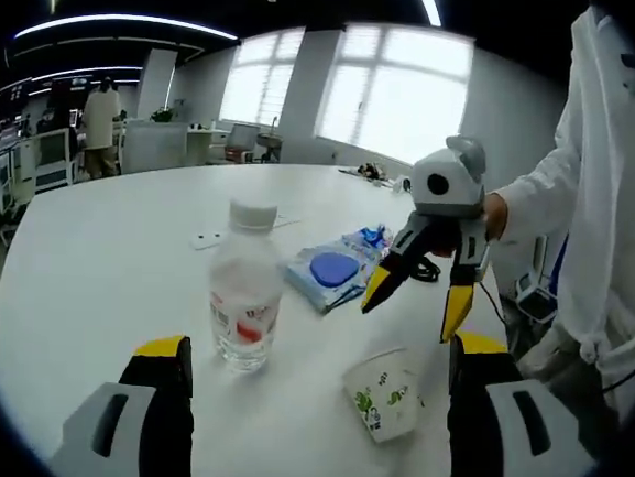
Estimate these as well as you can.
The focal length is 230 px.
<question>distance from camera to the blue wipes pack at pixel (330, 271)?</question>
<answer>About 0.398 m.</answer>
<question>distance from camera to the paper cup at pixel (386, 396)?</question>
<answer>About 0.159 m.</answer>
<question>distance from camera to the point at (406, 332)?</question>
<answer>About 0.314 m.</answer>
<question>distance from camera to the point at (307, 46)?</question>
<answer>About 2.517 m.</answer>
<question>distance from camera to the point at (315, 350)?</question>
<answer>About 0.256 m.</answer>
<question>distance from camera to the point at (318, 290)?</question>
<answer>About 0.344 m.</answer>
